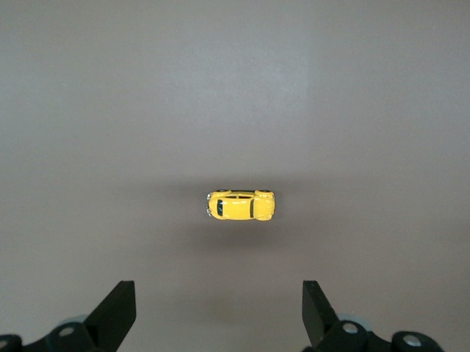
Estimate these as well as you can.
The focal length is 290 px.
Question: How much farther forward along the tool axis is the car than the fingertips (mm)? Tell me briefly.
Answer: 276mm.

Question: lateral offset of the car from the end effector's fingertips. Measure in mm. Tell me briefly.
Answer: 16mm to the right to line up with the car.

